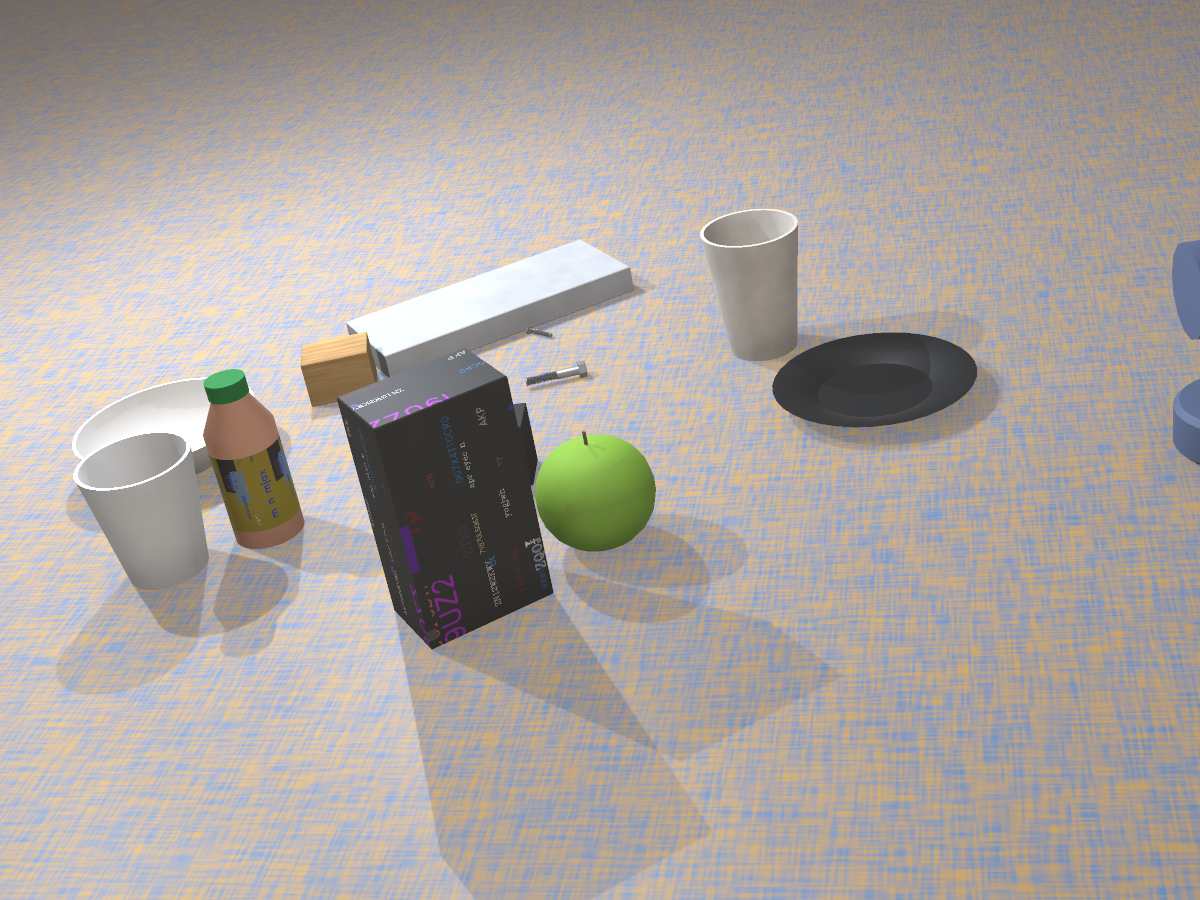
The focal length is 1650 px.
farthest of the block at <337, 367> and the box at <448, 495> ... The block.
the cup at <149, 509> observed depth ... 3.8 feet.
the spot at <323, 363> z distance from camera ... 4.6 feet.
